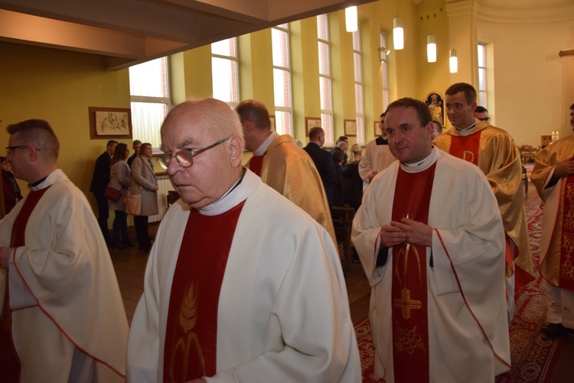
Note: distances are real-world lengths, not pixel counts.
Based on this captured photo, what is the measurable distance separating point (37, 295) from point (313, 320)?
183cm

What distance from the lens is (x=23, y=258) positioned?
8.15 ft

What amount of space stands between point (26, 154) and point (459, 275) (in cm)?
246

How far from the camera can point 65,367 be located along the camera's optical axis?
260 cm

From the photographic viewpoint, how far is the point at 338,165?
7.77 meters

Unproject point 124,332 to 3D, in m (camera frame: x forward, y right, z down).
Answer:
(2.79, -0.98, 0.85)

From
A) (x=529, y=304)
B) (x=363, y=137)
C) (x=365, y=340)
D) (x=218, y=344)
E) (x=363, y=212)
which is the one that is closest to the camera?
(x=218, y=344)

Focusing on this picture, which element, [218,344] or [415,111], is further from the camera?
[415,111]

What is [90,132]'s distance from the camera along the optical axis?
27.4 feet

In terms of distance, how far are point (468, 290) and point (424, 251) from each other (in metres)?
0.30

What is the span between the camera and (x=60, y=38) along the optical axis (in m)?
6.67

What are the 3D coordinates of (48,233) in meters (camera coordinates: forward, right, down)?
(2.60, -1.34, 0.24)

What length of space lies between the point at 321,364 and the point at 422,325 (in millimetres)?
1391

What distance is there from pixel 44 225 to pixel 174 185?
1430 millimetres

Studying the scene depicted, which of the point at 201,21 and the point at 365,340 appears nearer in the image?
the point at 365,340

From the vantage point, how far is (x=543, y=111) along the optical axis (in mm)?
20094

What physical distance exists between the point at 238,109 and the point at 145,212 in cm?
486

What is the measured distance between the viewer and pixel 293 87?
43.2 feet

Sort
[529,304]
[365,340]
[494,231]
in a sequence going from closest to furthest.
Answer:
[494,231], [365,340], [529,304]

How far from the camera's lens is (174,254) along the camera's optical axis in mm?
1768

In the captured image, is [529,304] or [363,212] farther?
[529,304]

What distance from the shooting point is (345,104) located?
1495 centimetres

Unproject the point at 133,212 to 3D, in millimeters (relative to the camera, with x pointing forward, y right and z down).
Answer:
(7441, -2466, 344)
